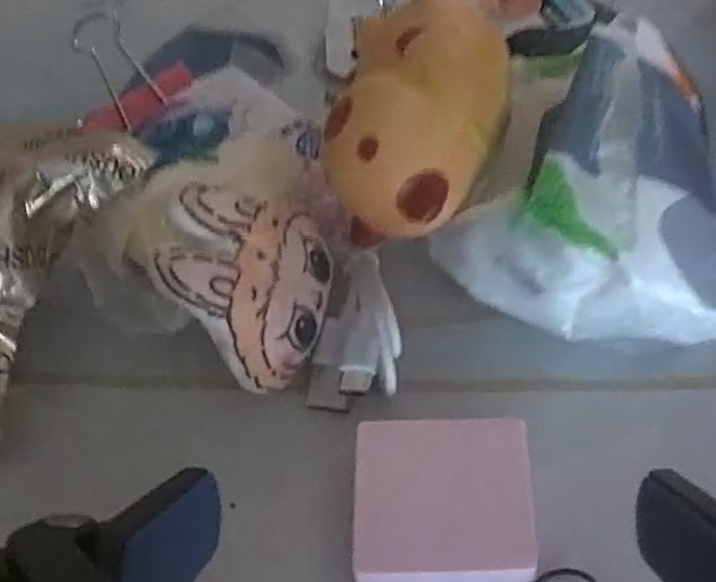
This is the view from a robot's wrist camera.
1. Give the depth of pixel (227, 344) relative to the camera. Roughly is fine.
21 cm.
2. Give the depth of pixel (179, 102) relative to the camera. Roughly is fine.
25 cm.
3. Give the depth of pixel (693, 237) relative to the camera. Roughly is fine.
21 cm.
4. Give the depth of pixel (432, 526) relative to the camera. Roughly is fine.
18 cm.
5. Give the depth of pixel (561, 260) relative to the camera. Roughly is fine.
20 cm.
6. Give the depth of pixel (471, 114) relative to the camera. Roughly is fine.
21 cm.
